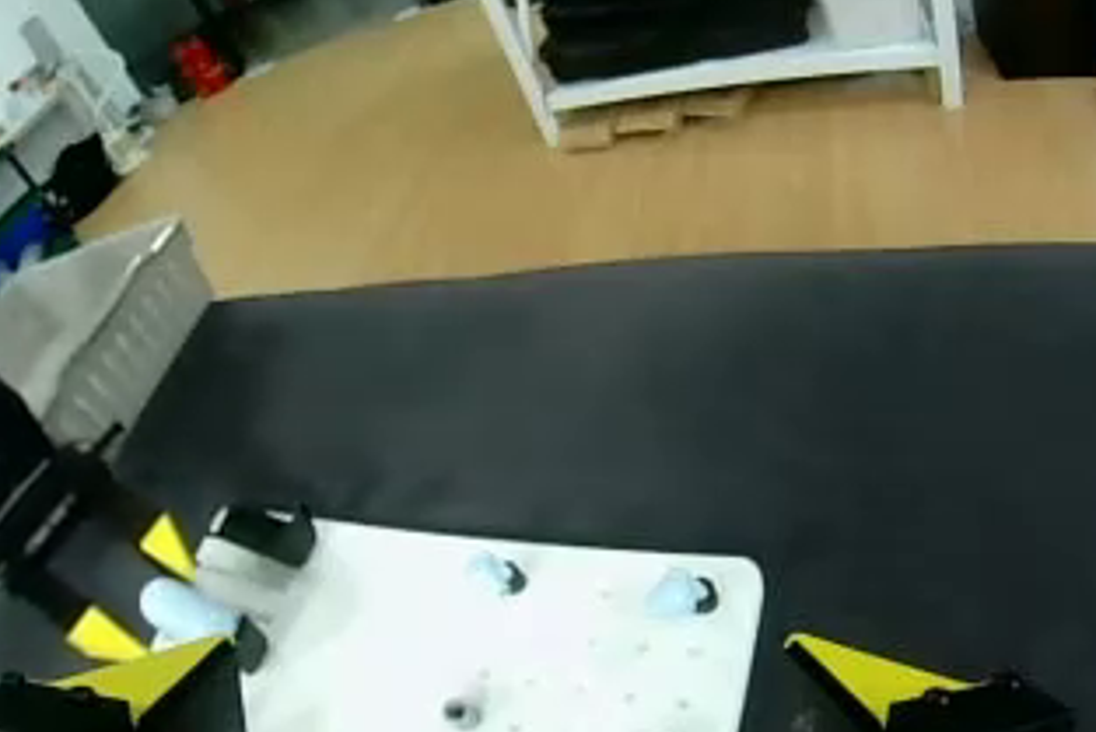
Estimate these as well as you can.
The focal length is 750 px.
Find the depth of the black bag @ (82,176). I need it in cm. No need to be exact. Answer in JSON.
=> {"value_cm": 352}
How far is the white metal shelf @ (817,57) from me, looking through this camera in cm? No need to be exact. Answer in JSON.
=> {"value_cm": 165}
